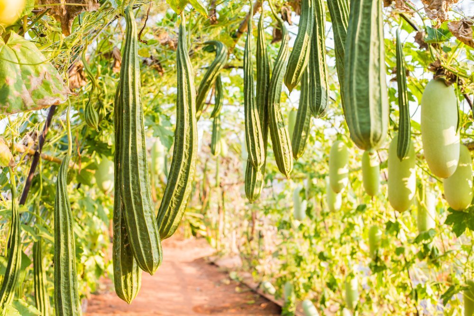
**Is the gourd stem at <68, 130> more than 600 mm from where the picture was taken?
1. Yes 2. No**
1.

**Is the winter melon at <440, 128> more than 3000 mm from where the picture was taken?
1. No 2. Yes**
1.

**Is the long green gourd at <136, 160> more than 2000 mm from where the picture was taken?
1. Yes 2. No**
2.

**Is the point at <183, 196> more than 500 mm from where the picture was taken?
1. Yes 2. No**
1.

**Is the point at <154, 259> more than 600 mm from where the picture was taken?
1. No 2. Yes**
2.

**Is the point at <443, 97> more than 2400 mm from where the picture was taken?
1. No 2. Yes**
1.

